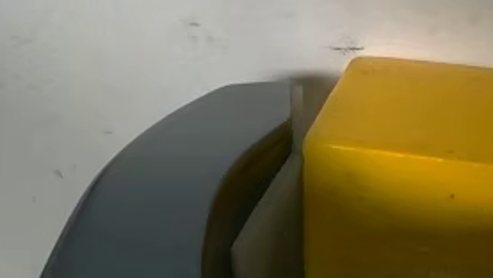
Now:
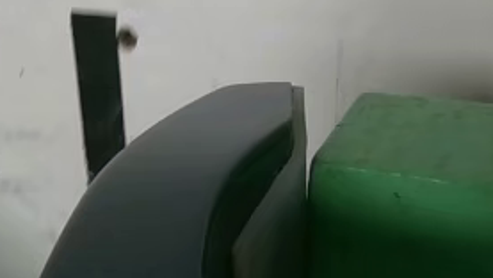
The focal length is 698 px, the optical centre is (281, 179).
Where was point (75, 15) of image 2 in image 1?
out of view
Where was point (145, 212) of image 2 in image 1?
on the gripper
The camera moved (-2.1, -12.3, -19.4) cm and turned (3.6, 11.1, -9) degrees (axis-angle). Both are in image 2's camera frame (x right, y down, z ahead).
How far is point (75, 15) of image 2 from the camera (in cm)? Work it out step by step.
Same point in image 1: out of view, so can't triangulate
Estimated depth ≈ 27.8 cm
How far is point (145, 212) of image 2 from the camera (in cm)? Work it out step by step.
Same point in image 1: it moves with the camera, so can't triangulate
Estimated depth ≈ 9.0 cm
